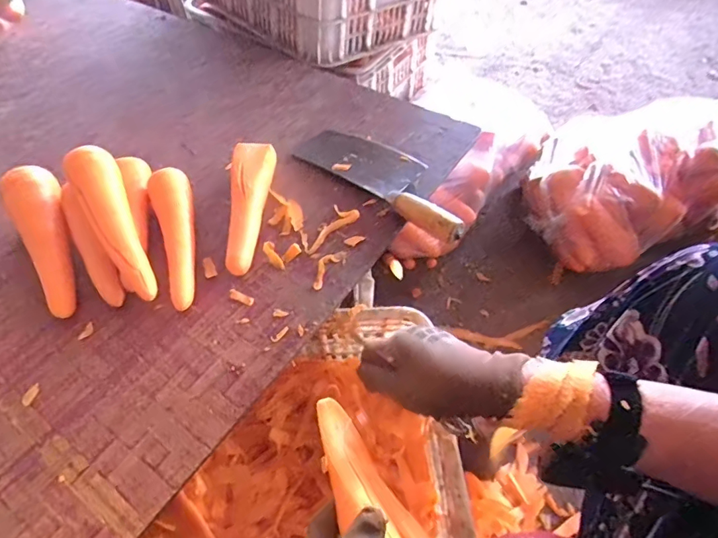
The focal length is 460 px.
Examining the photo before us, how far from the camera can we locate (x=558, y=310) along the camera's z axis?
880 millimetres

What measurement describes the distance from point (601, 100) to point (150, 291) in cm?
125.4

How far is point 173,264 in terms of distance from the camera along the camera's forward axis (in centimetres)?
51.0

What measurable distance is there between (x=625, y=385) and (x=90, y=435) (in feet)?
1.498

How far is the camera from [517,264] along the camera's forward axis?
3.211ft

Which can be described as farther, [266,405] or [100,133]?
[100,133]

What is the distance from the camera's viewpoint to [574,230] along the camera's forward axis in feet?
2.817

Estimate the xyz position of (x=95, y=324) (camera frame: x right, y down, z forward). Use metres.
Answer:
(-0.284, 0.059, 0.489)

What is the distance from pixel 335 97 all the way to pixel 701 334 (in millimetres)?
555

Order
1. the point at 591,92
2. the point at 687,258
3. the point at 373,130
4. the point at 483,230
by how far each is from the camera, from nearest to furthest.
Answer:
the point at 687,258, the point at 373,130, the point at 483,230, the point at 591,92

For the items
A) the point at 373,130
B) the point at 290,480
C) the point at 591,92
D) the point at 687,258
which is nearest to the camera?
the point at 687,258

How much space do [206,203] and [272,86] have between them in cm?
25.9

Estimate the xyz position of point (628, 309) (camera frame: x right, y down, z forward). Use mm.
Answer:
(266, 40, 469)

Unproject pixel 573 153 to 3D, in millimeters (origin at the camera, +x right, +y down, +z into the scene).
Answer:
(388, -210, 859)

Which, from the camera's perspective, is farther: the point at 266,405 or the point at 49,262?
the point at 266,405

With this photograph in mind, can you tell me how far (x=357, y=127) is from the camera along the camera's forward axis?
670 millimetres

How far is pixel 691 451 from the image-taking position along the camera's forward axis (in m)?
0.316

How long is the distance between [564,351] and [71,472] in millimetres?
527

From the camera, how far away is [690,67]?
130.8 centimetres

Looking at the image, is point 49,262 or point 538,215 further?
point 538,215

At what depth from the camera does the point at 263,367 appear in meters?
0.462

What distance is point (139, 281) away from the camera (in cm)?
47.7

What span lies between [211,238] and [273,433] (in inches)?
10.59
